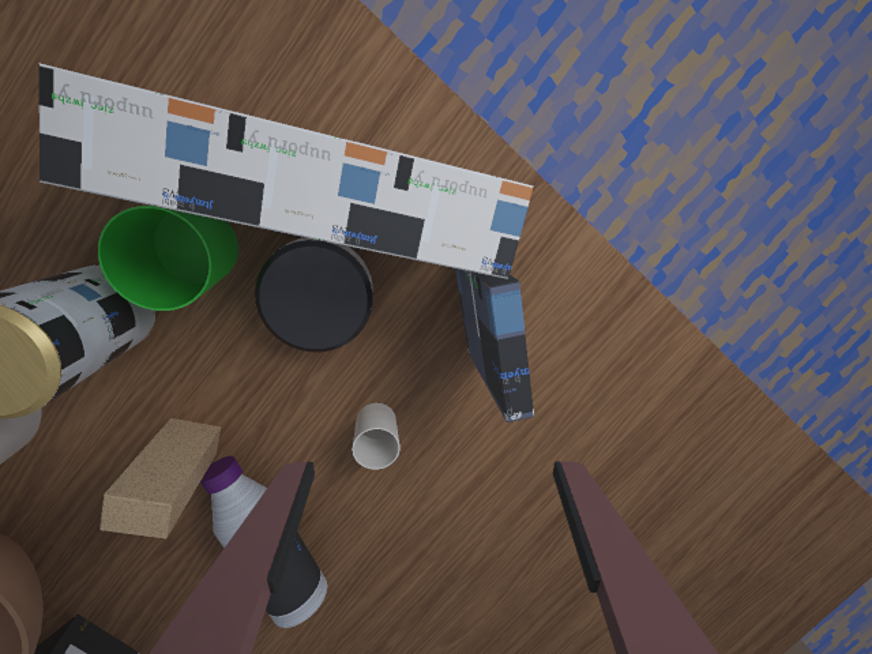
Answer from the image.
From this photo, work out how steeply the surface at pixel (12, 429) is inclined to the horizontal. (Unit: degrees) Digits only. 89
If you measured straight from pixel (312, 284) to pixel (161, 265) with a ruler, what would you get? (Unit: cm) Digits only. 11
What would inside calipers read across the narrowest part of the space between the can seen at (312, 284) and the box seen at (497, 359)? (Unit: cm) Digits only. 7
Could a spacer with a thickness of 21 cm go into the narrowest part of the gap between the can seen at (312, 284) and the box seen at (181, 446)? No.
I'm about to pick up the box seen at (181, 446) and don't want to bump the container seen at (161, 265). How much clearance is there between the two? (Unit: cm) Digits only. 12
